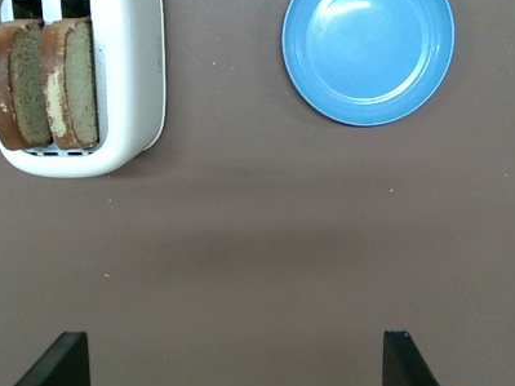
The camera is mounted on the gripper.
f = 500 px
(1) TCP to the white toaster at x=129, y=31, side/vertical/depth components?
A: 0.113 m to the right / 0.144 m down / 0.288 m forward
B: 0.113 m to the right / 0.144 m up / 0.288 m forward
C: 0.113 m to the left / 0.144 m up / 0.288 m forward
D: 0.113 m to the left / 0.144 m down / 0.288 m forward
Solution: C: 0.113 m to the left / 0.144 m up / 0.288 m forward
